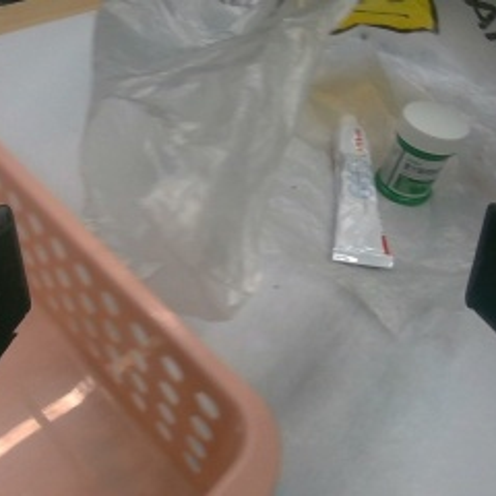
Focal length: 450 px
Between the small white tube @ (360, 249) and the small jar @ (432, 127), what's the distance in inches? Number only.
3.3

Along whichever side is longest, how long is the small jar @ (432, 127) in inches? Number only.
2.5

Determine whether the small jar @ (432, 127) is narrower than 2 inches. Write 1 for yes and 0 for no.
1

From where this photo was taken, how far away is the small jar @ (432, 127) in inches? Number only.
10.3

